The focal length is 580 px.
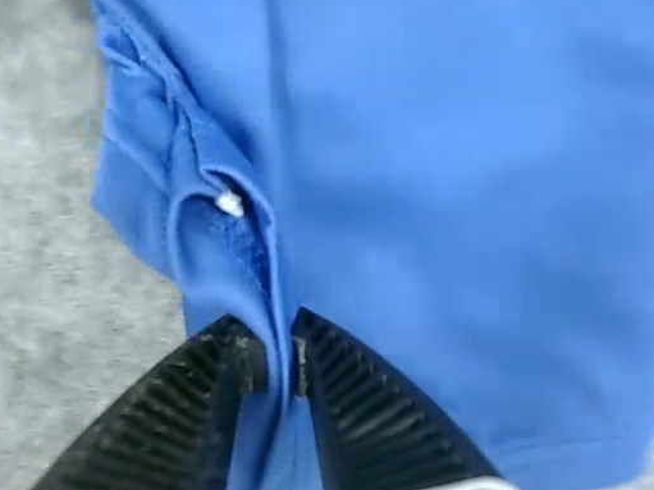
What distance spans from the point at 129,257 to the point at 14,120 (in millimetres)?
48

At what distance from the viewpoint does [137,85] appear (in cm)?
13.9

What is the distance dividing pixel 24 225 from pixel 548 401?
0.164 meters

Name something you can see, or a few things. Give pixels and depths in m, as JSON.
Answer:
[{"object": "blue shirt", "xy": [456, 163], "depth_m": 0.152}]

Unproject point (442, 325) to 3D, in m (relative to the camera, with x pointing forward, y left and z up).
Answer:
(0.170, -0.033, -0.023)

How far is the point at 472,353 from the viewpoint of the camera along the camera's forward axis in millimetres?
174

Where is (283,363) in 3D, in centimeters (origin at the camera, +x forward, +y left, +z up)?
(12.7, 1.0, -2.6)

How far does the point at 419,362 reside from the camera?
174 millimetres

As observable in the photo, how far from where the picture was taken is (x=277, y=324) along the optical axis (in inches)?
5.12

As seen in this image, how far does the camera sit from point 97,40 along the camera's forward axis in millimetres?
143

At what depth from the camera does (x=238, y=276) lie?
0.440 feet

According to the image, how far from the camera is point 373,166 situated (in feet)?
0.495

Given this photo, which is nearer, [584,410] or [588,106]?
[588,106]

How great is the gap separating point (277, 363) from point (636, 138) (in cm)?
10.8

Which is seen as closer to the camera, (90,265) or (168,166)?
(168,166)

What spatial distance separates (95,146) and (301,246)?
6.2 centimetres

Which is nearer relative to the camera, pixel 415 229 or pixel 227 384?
pixel 227 384

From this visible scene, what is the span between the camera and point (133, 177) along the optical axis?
5.69 inches
